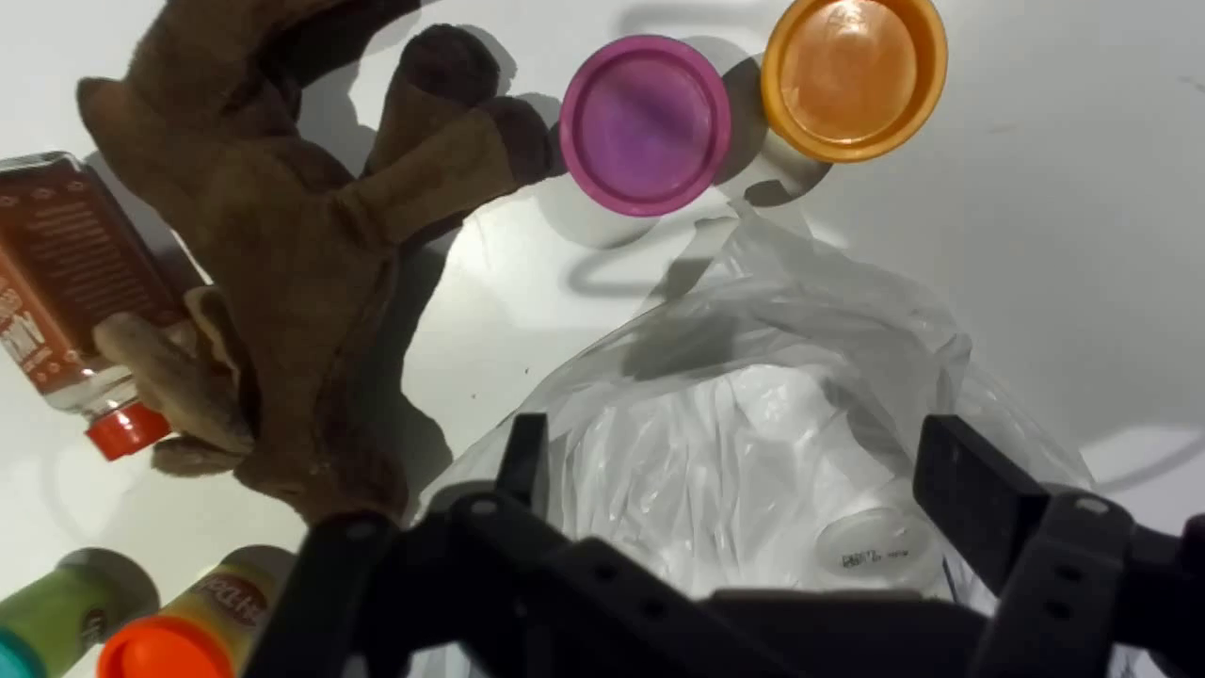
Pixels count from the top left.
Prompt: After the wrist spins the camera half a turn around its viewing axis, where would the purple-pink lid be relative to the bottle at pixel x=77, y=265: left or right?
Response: left

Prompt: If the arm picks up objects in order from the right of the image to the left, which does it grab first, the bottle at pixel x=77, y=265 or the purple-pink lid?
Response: the purple-pink lid

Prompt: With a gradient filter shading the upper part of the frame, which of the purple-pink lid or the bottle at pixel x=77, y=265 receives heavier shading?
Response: the purple-pink lid

